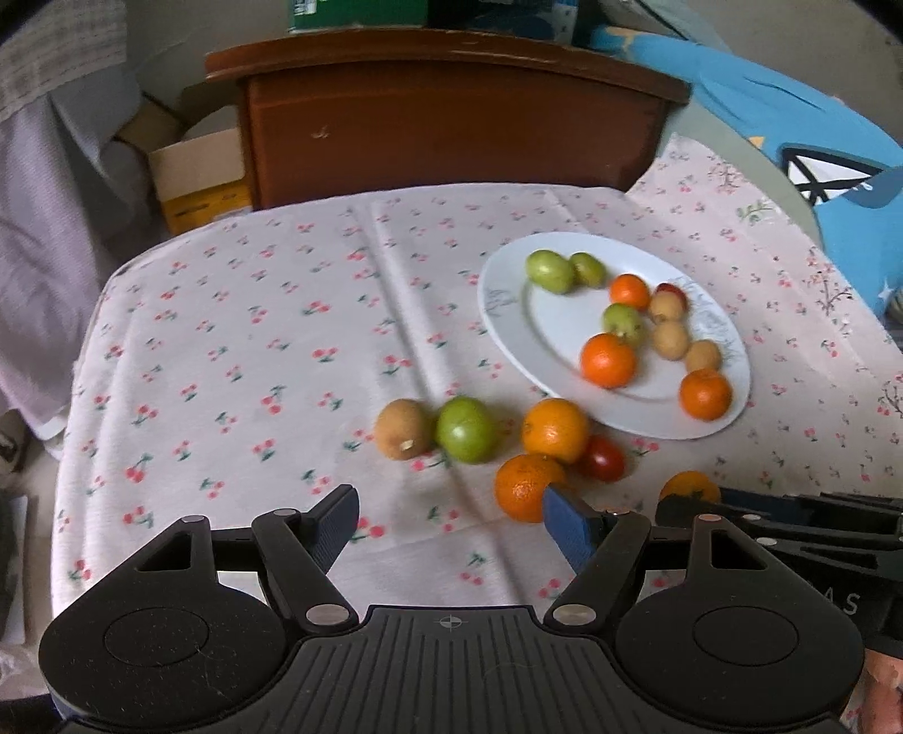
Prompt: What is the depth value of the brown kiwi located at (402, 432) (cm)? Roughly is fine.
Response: Approximately 18 cm.

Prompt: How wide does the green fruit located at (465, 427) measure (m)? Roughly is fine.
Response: Around 0.03 m across.

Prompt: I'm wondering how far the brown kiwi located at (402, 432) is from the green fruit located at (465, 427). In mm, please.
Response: 28 mm or so.

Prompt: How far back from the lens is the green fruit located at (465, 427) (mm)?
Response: That's 186 mm.

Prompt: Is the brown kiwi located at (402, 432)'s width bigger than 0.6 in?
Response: Yep

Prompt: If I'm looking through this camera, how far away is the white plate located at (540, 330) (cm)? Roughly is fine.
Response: Looks like 26 cm.

